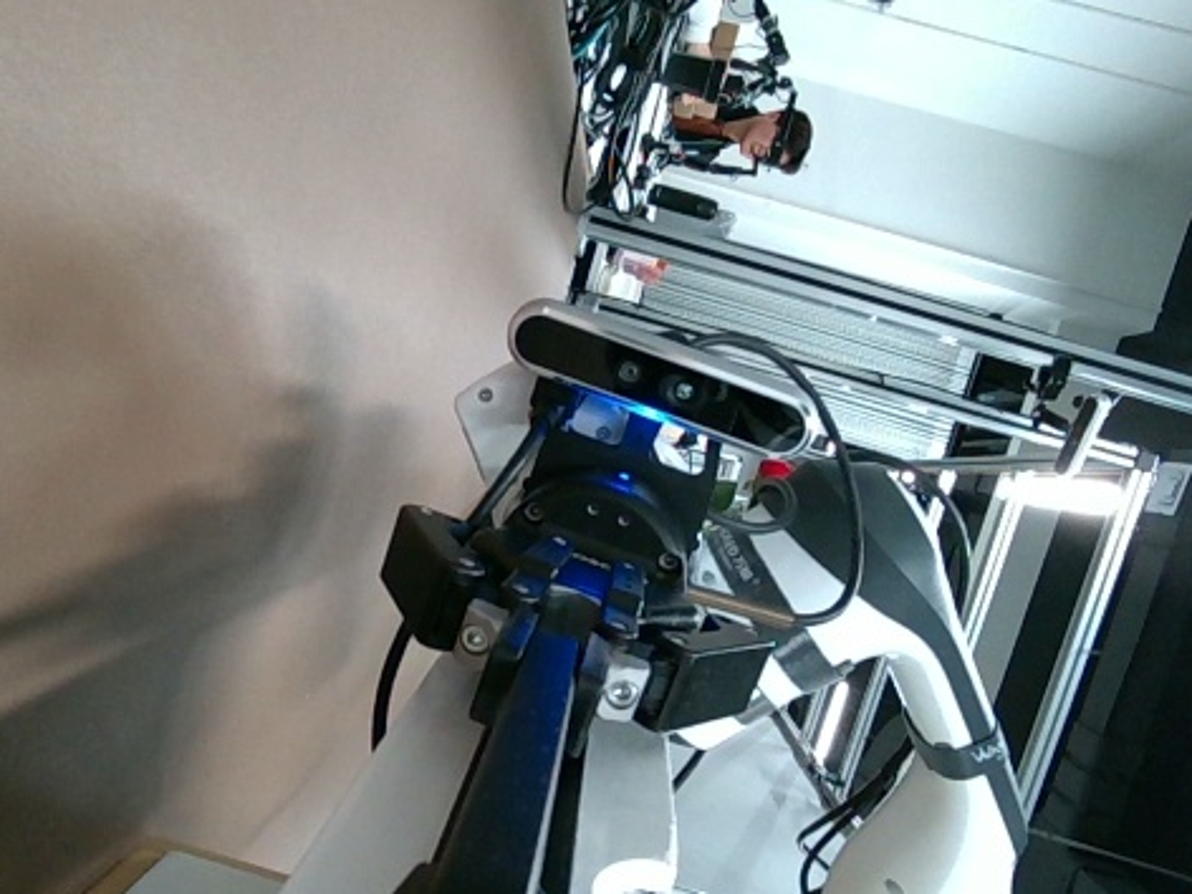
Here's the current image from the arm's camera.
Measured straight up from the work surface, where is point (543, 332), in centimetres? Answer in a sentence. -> It's 11.6cm up.
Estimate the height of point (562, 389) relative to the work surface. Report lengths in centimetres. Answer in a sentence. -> It's 12.5cm up.
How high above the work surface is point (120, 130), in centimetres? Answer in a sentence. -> It's 0.0cm up.
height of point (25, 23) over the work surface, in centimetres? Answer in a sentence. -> Its height is 0.0cm.
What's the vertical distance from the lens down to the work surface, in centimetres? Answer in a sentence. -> It's 15.2cm up.
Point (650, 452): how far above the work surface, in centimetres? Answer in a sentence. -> Its height is 16.0cm.
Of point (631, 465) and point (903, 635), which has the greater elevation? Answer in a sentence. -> It's point (903, 635).
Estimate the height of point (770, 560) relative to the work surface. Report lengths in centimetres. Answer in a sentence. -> It's 24.3cm up.
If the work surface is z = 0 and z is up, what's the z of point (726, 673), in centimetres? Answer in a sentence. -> Its height is 19.6cm.
